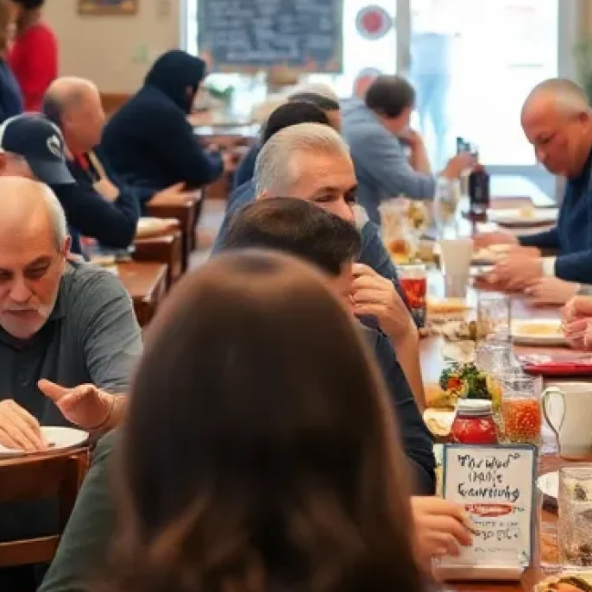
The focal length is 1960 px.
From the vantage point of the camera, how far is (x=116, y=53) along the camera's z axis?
1266 centimetres

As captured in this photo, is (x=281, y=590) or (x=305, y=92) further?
(x=305, y=92)

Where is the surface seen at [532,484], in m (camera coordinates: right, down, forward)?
(0.35, 0.28, 2.94)

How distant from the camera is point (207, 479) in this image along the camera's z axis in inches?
56.9

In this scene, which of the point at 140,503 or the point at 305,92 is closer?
the point at 140,503

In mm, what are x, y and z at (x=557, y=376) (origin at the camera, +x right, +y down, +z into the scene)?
(606, 186, 4592)

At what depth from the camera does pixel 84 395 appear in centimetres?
375

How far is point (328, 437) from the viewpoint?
4.75ft

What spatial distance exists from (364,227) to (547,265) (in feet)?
7.32

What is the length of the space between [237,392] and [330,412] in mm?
70

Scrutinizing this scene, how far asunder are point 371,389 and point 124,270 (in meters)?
5.09

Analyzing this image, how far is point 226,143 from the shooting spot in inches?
434

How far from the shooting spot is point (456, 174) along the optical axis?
321 inches

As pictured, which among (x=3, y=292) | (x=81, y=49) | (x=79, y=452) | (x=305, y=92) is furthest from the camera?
(x=81, y=49)

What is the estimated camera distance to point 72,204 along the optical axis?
6535 millimetres

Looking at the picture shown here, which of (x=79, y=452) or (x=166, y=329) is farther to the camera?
(x=79, y=452)

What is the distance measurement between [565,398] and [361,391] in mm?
2268

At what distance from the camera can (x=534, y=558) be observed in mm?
2997

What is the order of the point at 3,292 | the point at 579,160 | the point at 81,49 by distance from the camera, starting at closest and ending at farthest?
1. the point at 3,292
2. the point at 579,160
3. the point at 81,49

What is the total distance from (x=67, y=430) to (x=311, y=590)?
8.19ft

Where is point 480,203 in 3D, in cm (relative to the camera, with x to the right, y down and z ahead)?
(74, -37, 787)

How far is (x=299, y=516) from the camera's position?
4.71 feet

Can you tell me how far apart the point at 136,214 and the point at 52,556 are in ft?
13.0
